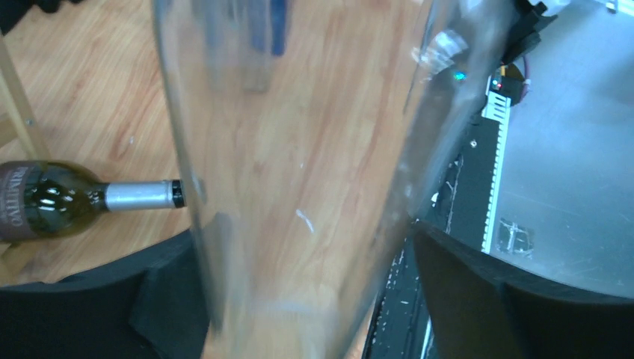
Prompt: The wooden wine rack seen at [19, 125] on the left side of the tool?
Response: Yes

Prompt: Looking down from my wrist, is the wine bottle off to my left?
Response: Yes

